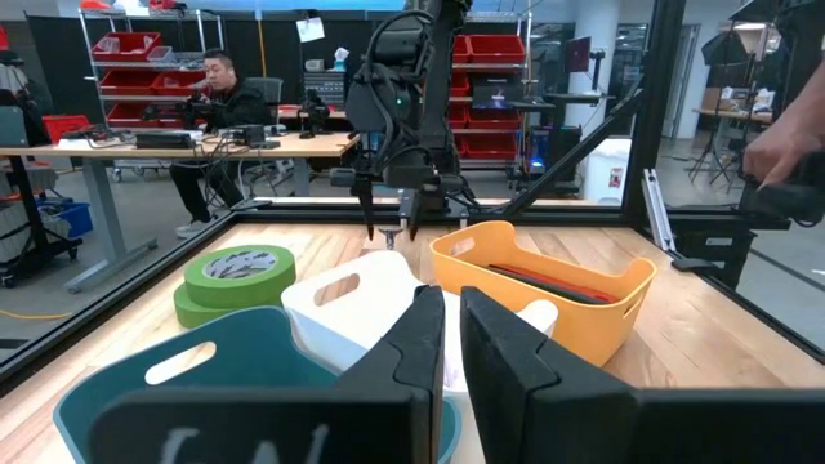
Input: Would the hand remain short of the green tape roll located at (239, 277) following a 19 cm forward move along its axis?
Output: yes
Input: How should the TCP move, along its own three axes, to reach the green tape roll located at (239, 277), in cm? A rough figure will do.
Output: left 20, then down 14, then forward 31
